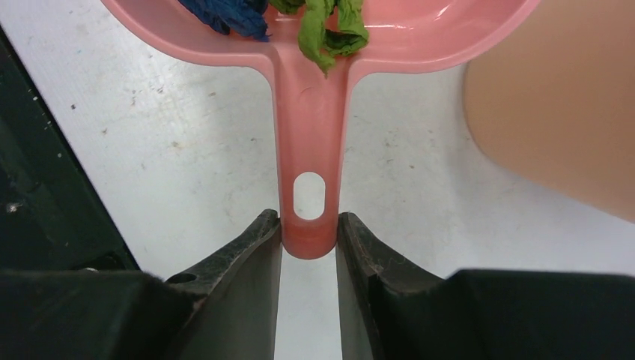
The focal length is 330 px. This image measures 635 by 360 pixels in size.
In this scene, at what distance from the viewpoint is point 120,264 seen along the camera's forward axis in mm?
364

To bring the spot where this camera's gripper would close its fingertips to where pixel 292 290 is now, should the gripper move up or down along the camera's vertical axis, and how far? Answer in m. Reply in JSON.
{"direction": "down", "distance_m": 0.119}

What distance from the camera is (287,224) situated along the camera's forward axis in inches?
5.19

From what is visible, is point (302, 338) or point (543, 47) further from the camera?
point (302, 338)

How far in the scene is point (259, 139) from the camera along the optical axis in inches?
13.86

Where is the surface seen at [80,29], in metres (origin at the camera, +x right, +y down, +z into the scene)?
(-0.222, -0.142, 0.304)

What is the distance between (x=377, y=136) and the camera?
368 mm

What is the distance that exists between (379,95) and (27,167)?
0.374 metres

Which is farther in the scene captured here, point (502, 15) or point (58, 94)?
point (58, 94)

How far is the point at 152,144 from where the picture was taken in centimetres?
33.9

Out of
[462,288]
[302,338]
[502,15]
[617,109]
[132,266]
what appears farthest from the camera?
[302,338]

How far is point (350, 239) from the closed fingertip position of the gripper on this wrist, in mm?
46

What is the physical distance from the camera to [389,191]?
15.24 inches

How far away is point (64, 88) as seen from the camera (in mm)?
315

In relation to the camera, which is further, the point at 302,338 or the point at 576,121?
the point at 302,338

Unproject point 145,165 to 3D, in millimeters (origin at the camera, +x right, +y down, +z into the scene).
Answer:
(-180, -15, 343)

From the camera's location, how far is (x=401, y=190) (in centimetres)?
38.9

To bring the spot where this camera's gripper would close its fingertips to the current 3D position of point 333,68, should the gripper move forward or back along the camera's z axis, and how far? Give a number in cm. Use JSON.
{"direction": "back", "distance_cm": 4.5}

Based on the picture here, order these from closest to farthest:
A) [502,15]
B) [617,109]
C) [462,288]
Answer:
[462,288] → [502,15] → [617,109]

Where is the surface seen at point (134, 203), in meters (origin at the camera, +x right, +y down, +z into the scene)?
(-0.197, 0.026, 0.352)

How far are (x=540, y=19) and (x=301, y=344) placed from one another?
43.1 cm

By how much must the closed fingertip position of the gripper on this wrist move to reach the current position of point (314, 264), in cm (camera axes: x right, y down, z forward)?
(0.3, 8.6, 25.0)

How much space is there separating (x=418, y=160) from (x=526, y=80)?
0.473 feet

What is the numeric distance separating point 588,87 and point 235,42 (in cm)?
22.0

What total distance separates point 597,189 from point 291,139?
23.6 cm

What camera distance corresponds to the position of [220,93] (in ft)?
1.100

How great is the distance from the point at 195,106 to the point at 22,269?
26.2 cm
